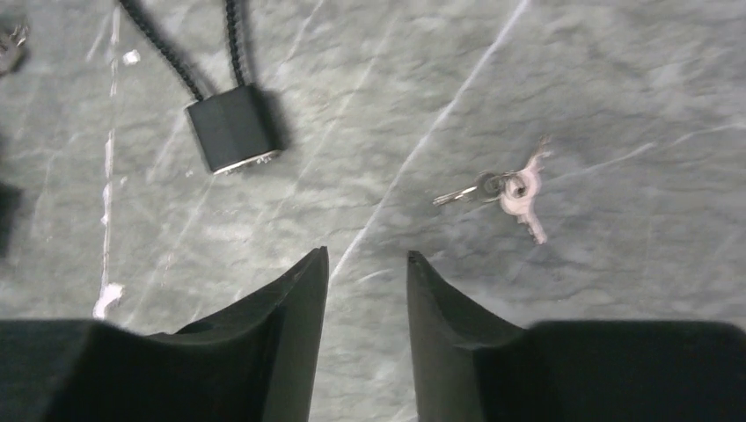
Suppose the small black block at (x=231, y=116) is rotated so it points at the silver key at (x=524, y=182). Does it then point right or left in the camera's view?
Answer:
right
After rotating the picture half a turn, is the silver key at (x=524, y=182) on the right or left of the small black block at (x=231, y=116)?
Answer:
left
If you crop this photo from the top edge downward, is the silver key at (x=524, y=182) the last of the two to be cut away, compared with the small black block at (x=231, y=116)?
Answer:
yes
